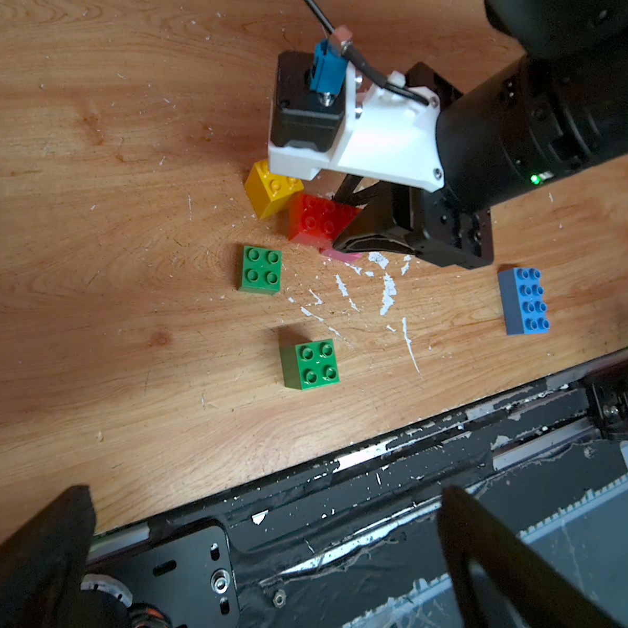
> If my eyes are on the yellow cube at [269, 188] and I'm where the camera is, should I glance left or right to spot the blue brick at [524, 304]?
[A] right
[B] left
A
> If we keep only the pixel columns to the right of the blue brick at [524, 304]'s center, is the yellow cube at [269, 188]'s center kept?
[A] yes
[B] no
B
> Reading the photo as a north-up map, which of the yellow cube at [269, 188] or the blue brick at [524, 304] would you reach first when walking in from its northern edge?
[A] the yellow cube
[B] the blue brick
A
